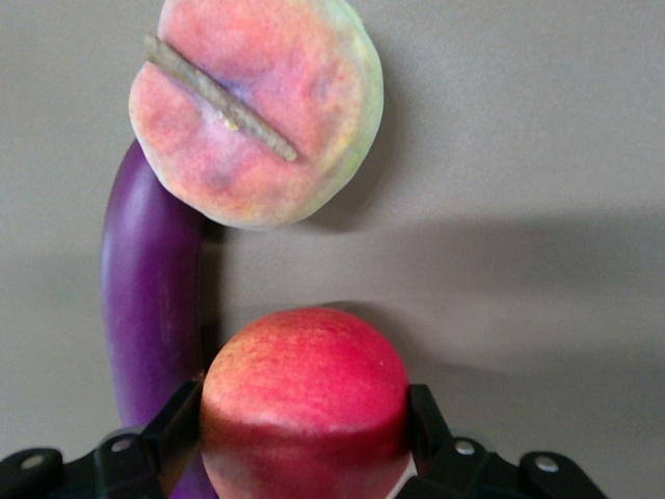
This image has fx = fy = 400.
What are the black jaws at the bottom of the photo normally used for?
They are used for gripping and picking up objects.
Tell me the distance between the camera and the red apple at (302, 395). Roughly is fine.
0.12 meters
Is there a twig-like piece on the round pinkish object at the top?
Yes, a brown twig-like piece lies across it.
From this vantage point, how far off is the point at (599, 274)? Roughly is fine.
0.15 meters
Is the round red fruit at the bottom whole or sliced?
It looks whole.
